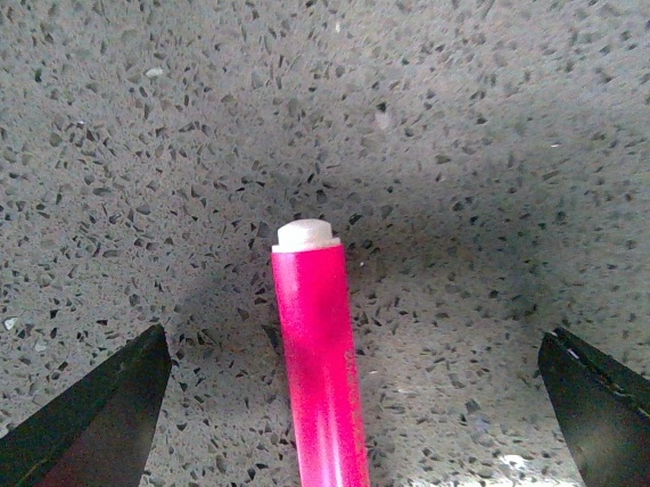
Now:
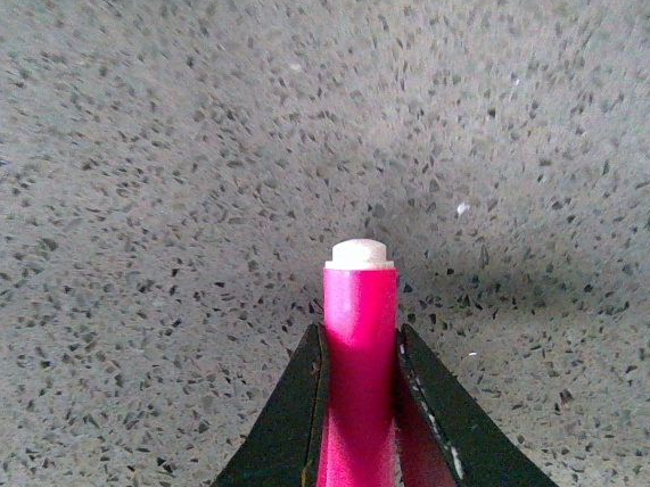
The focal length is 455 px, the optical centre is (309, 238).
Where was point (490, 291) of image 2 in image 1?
[385, 309]
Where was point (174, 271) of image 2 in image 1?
[50, 313]
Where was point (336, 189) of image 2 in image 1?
[211, 211]
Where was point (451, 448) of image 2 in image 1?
on the gripper
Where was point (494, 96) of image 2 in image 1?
[382, 89]
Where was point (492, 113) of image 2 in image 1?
[380, 109]
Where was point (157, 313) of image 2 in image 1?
[38, 358]
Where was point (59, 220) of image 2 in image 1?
out of view
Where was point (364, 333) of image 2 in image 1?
moved
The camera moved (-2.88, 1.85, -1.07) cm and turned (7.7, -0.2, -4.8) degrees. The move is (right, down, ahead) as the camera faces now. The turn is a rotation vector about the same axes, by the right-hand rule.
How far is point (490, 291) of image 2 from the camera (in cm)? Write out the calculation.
Match in image 1: (385, 309)
Lens distortion: small
Corrected for the turn = (385, 309) rotated by (-7.7, 0.2, 4.8) degrees = (380, 380)
Disparity in x = 380 - 490 = -110 px
Pixels from centre = 380 - 309 = 71 px
Depth = (focal length * move right - pixels from centre * move ahead) / disparity = (455 * (-2.88) - 71 * (-1.07)) / (-110) = (-1310.4 - (-75.97)) / (-110) = -1234.43 / (-110) = 11.2 cm
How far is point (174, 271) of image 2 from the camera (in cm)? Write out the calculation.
Match in image 1: (50, 313)
Lens distortion: small
Corrected for the turn = (50, 313) rotated by (-7.7, 0.2, 4.8) degrees = (37, 354)
Disparity in x = 37 - 174 = -137 px
Pixels from centre = 37 - 309 = -272 px
Depth = (focal length * move right - pixels from centre * move ahead) / disparity = (455 * (-2.88) - (-272) * (-1.07)) / (-137) = (-1310.4 - 291.04) / (-137) = -1601.44 / (-137) = 11.7 cm
